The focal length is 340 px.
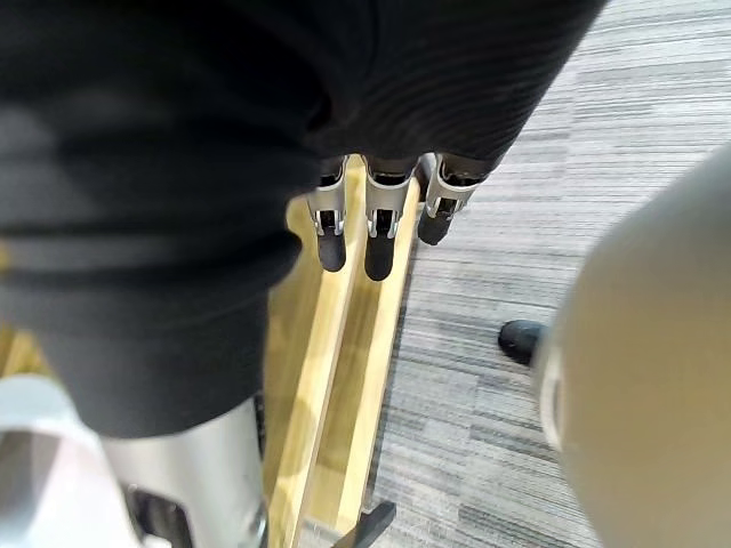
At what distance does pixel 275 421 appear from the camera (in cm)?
32.3

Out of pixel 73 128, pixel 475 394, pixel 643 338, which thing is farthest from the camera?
pixel 475 394

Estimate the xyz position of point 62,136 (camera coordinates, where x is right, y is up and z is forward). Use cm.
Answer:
(-3.0, 1.5, 3.4)

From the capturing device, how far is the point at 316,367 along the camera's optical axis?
1.107 ft

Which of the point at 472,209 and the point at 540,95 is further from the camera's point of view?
the point at 472,209

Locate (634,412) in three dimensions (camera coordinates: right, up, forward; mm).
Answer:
(89, -40, 108)

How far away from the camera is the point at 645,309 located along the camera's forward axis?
5.82 inches

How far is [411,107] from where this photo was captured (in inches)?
2.41

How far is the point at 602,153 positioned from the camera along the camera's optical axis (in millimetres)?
518

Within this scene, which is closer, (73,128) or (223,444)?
(73,128)

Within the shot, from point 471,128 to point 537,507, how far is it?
572 millimetres

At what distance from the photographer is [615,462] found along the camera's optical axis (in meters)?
0.11

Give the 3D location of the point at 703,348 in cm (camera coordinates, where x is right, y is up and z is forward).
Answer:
(9.8, -1.7, 9.5)

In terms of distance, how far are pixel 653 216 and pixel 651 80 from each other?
54.4cm

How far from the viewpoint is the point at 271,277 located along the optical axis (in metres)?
0.06

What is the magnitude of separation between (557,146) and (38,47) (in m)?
0.66

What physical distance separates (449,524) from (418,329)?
0.29 meters

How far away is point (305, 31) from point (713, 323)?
174mm

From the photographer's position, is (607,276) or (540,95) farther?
(607,276)

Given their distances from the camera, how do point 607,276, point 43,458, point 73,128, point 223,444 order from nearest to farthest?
point 73,128 < point 223,444 < point 607,276 < point 43,458

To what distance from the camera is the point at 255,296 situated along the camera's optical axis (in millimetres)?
55

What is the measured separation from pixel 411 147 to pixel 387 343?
45.0cm

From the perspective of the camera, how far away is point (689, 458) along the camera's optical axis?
3.72 inches
